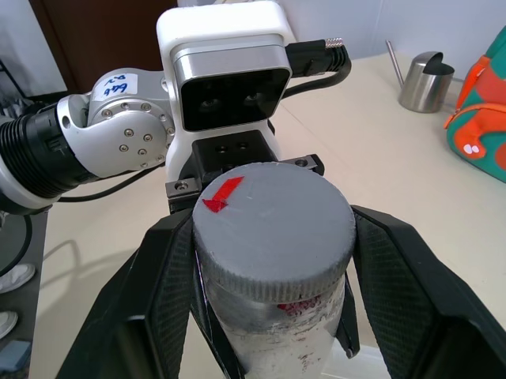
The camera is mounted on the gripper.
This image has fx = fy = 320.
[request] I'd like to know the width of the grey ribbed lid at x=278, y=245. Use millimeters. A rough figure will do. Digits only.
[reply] 45
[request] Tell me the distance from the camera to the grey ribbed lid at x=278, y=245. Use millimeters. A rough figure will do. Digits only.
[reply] 84
